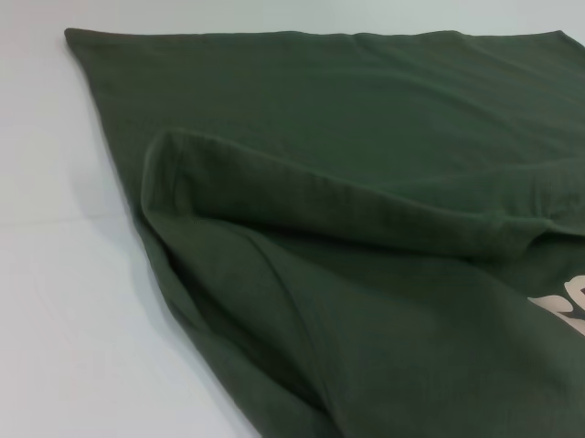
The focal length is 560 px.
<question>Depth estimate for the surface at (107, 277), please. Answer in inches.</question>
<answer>9.8</answer>
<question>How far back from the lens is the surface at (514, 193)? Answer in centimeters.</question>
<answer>34.5</answer>
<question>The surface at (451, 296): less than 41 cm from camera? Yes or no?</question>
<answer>Yes.</answer>
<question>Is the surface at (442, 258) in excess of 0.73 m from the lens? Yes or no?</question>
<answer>No.</answer>
